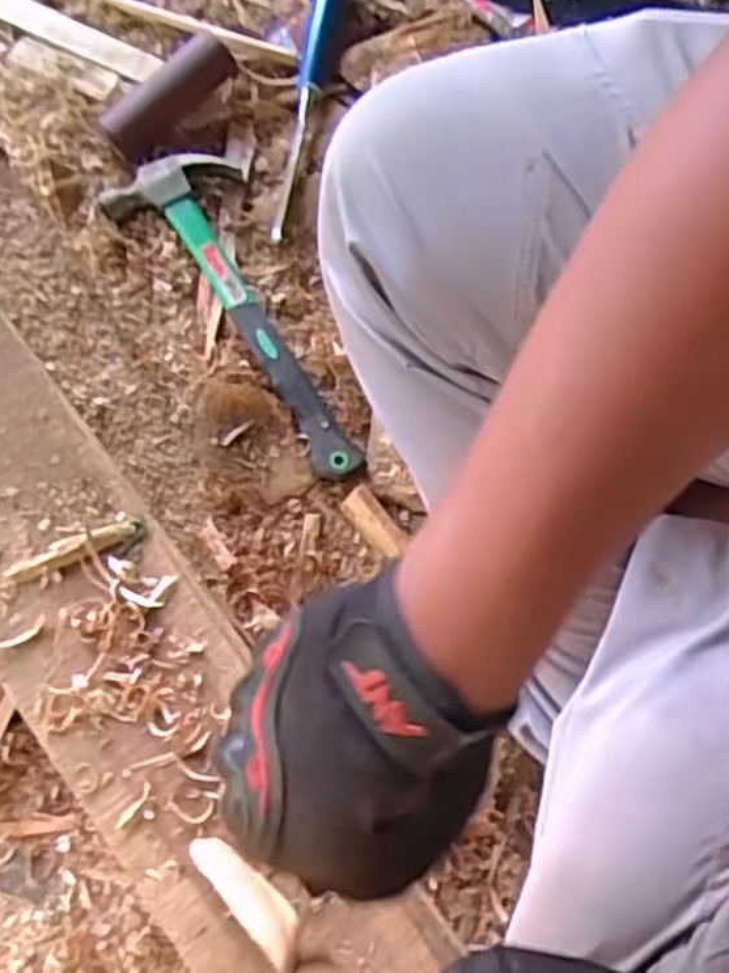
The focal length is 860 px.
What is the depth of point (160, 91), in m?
0.627
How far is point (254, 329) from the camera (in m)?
0.585
